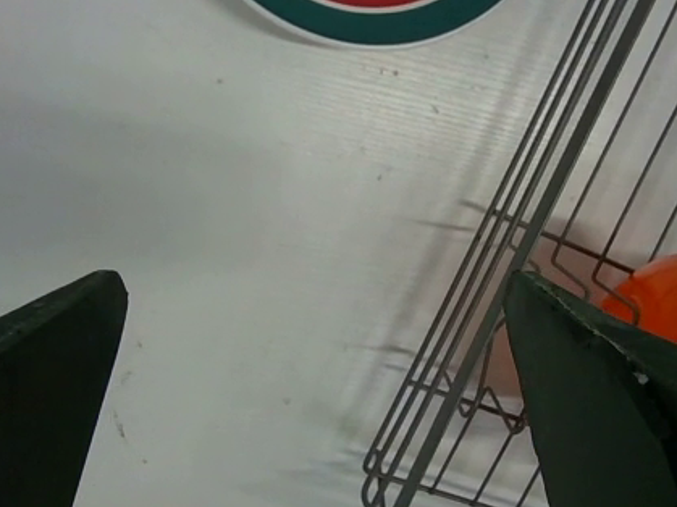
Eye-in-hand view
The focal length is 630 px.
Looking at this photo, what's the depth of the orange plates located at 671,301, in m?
0.295

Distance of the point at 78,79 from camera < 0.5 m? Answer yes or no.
yes

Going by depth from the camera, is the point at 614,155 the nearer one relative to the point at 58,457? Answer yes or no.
no

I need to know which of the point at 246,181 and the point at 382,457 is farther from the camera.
point at 382,457

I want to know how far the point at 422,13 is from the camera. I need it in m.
0.302

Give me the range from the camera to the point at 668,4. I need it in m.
0.349

